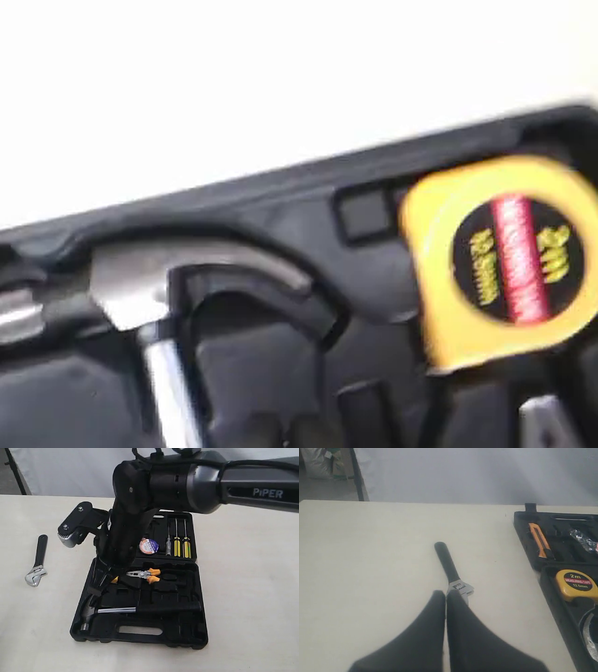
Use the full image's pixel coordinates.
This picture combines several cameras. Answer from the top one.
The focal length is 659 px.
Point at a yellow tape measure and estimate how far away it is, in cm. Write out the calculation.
Location: (509, 257)
Endpoints: (490, 160), (534, 351)
Span in pixels = √((534 − 490)² + (351 − 160)²) = 196 px
Real span ≈ 5.6 cm
Distance from the camera = focal length × real span ÷ span in pixels = 659 × 5.6 ÷ 196 = 18.8 cm
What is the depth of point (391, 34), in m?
0.226
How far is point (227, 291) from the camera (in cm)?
19.4
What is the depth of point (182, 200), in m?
0.188
